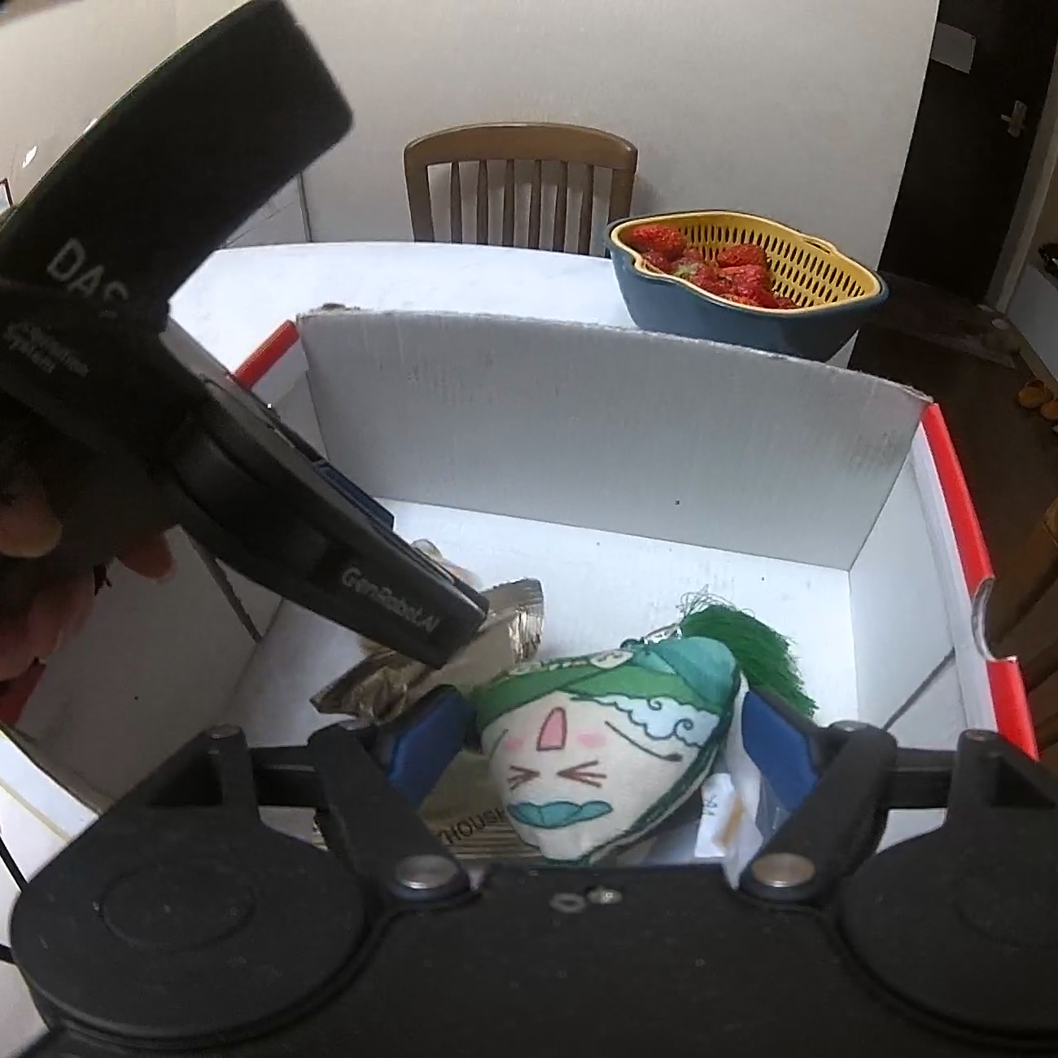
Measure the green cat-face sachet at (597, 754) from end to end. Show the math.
True size ≈ 6.4 cm
Edge pixels: (493, 779), (729, 724)
Size in pixels = √((729 − 493)² + (779 − 724)²) = 242 px
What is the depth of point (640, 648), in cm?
16.7
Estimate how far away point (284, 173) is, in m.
0.077
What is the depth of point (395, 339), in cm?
23.7
